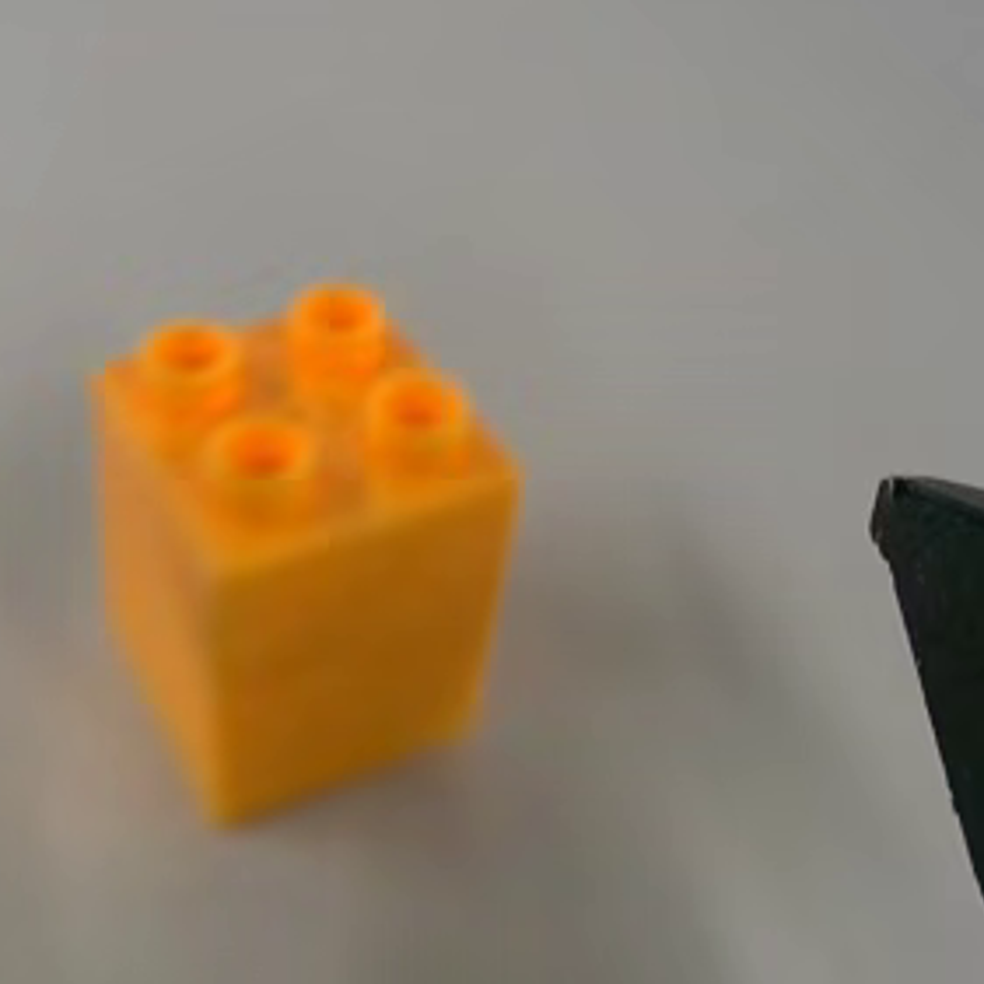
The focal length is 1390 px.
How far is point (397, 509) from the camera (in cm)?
13.5
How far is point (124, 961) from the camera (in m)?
0.133
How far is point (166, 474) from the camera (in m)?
0.137
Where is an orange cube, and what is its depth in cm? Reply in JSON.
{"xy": [309, 495], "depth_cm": 13.6}
